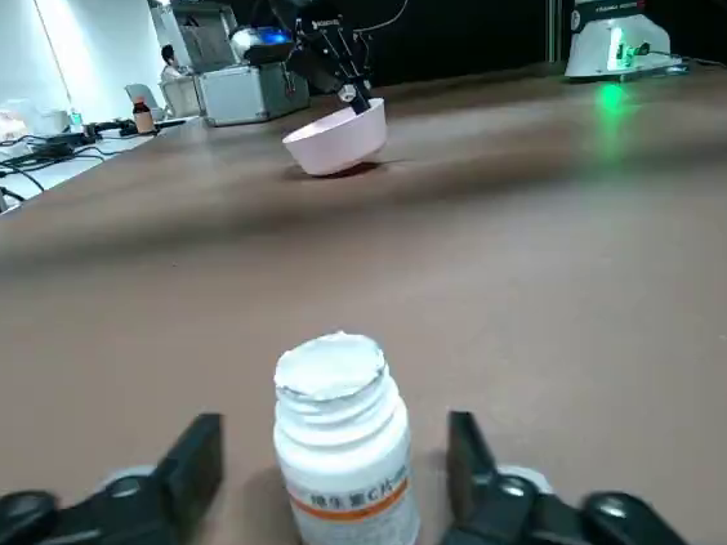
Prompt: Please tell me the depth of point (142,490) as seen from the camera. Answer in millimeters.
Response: 103 millimeters

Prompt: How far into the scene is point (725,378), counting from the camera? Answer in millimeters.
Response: 175 millimeters

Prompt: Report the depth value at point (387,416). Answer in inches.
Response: 5 inches

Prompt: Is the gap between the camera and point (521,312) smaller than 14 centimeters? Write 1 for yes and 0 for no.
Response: 0

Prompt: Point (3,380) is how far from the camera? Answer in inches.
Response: 10 inches

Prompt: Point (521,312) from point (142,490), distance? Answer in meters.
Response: 0.18 meters

